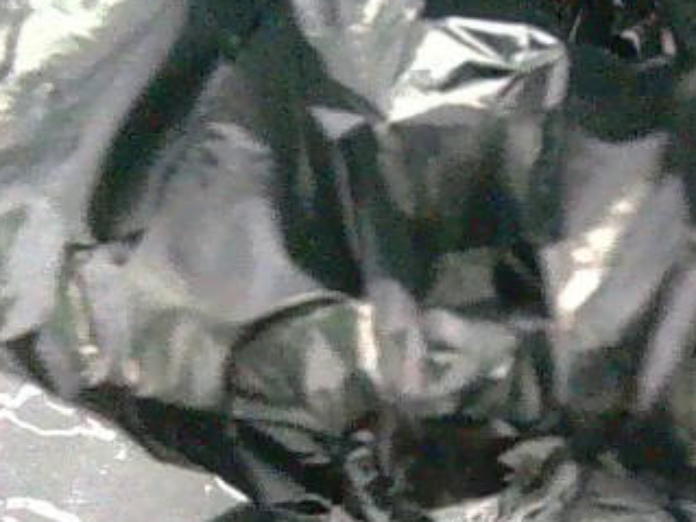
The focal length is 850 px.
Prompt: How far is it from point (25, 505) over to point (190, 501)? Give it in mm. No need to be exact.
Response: 73

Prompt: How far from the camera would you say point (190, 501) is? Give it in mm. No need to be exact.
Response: 341

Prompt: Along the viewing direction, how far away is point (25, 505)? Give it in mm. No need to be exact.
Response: 361

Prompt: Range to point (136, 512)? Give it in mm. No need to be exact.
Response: 347

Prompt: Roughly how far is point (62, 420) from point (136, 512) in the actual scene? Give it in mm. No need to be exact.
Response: 49

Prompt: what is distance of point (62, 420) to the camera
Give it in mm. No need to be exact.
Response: 360

